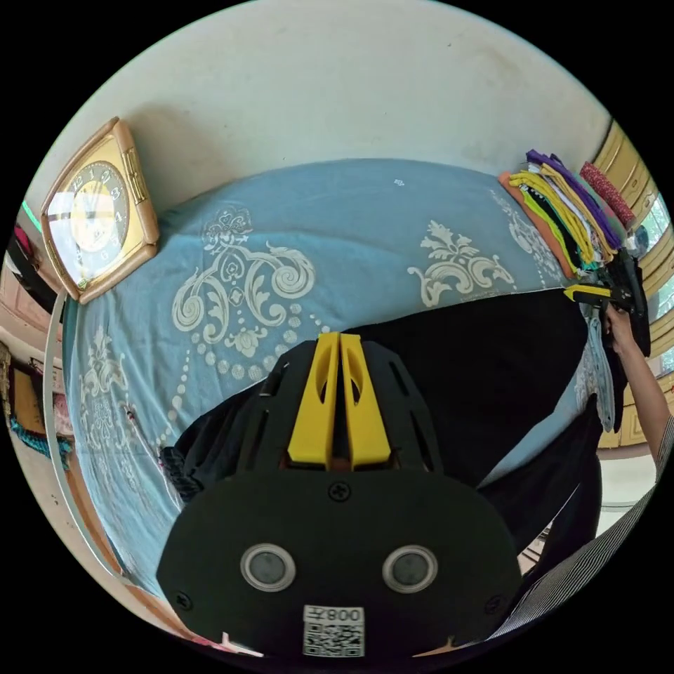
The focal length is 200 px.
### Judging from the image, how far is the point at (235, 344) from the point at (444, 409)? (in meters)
About 0.287 m, straight-line.

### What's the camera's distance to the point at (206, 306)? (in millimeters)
Somewhere near 255 mm.

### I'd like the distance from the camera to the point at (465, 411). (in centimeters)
I'd say 22.5 cm.

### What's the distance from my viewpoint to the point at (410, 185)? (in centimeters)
The depth is 34.6 cm.

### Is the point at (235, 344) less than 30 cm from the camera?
Yes.

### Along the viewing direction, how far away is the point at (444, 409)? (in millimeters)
Roughly 225 mm.

